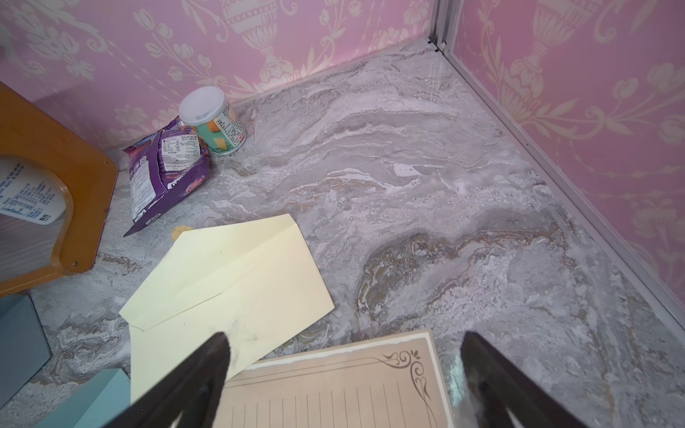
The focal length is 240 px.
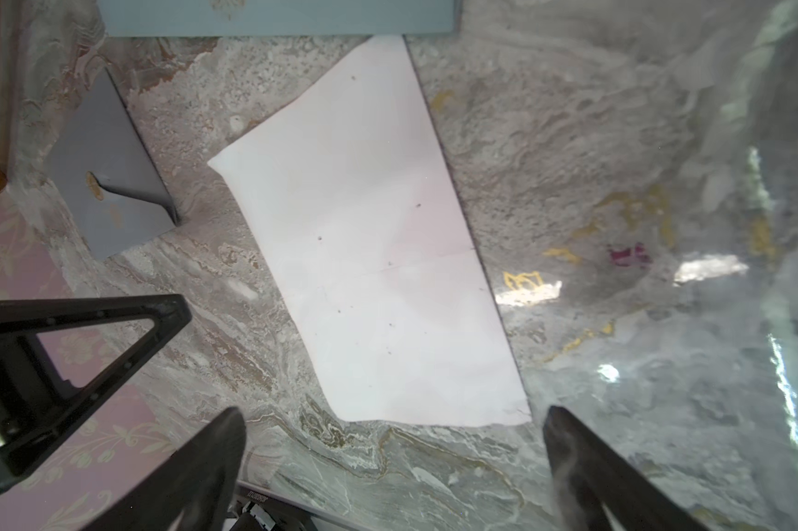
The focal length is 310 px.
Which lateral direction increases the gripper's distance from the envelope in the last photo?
Right
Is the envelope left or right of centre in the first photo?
Left
